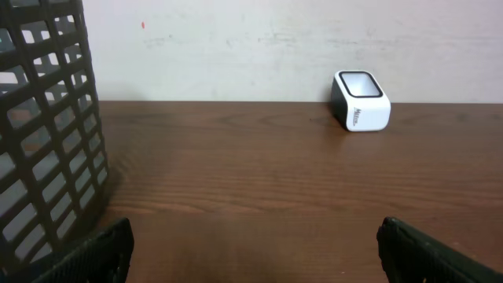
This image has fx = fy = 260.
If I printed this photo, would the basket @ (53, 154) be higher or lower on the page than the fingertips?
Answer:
higher
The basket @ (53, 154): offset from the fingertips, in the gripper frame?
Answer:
171 millimetres left, 33 millimetres down, 119 millimetres forward
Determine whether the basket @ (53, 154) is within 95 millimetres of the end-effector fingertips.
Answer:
no
